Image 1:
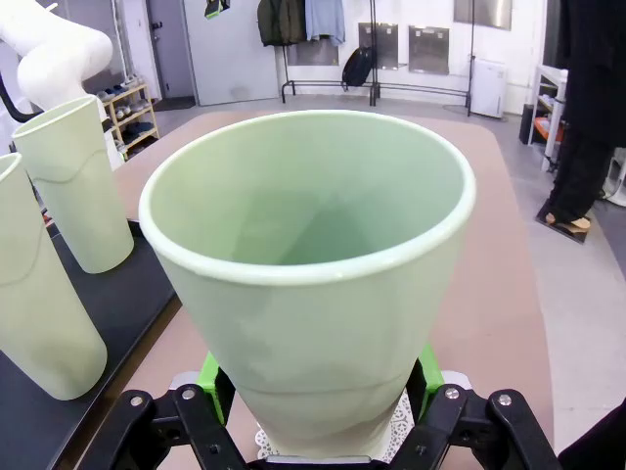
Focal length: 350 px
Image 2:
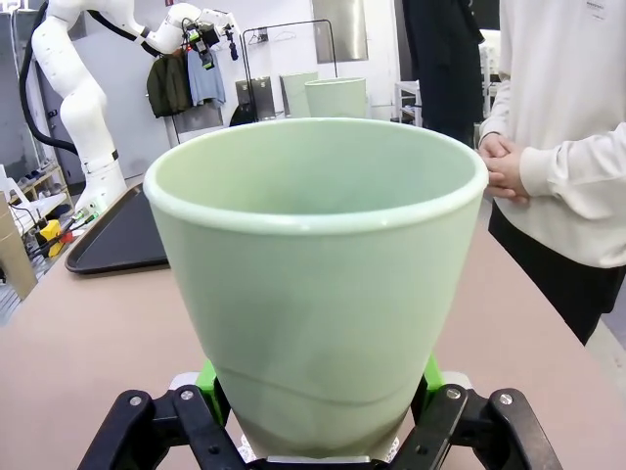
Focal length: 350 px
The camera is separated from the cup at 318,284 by 58 millimeters.
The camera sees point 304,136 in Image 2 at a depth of 113 millimeters.
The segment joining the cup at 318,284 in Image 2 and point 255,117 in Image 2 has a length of 4301 millimeters.
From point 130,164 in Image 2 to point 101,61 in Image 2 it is 1411 millimeters.
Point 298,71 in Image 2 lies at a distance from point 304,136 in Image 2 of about 4288 millimeters.
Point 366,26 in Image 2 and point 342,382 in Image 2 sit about 4544 millimeters from each other.
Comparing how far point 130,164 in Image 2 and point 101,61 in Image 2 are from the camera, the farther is point 130,164 in Image 2.
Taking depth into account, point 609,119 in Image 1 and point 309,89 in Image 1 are 3274 millimeters apart.
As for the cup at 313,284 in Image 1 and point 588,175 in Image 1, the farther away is point 588,175 in Image 1.
